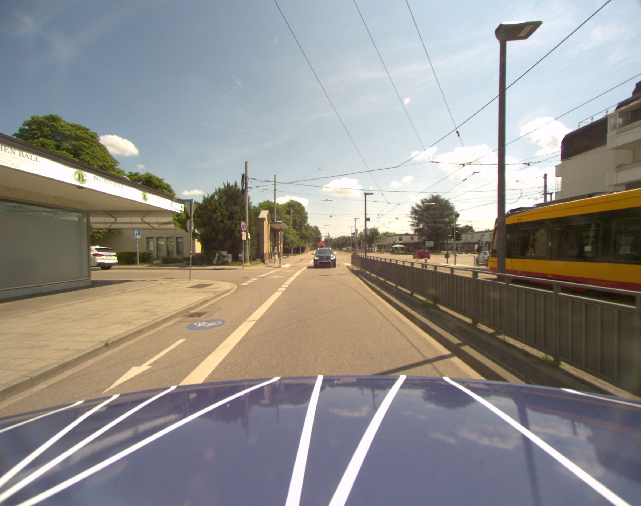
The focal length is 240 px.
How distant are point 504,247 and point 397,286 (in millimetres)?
4439

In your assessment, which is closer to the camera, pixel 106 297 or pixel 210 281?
pixel 106 297

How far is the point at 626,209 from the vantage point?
6.91 m

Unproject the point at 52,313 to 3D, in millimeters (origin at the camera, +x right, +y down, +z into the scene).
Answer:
(-6512, 1462, 5923)

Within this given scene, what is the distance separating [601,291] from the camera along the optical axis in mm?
7525

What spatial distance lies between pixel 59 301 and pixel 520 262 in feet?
54.6

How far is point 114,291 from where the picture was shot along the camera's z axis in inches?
342

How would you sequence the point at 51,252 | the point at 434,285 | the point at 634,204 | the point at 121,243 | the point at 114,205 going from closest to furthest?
the point at 434,285
the point at 634,204
the point at 51,252
the point at 114,205
the point at 121,243

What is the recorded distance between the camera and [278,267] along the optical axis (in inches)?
857

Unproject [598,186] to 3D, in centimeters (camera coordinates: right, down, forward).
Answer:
(2345, -564, 2059)

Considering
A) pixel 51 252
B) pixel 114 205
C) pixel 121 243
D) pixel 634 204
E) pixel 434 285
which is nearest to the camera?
pixel 434 285

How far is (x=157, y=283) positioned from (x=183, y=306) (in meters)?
5.50

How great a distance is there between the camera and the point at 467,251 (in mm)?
69812

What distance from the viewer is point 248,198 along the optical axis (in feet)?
73.2

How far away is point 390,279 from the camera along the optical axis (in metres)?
8.95

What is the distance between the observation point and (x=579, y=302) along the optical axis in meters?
7.59

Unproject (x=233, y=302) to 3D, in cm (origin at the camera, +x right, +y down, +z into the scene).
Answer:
(-280, 160, 781)

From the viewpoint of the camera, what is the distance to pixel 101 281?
38.4 ft

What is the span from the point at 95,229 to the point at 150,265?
389 inches

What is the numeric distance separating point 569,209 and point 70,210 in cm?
1712

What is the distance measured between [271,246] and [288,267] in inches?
245

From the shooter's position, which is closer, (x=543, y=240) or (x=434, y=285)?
(x=434, y=285)

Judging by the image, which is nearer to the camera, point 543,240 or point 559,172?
point 543,240
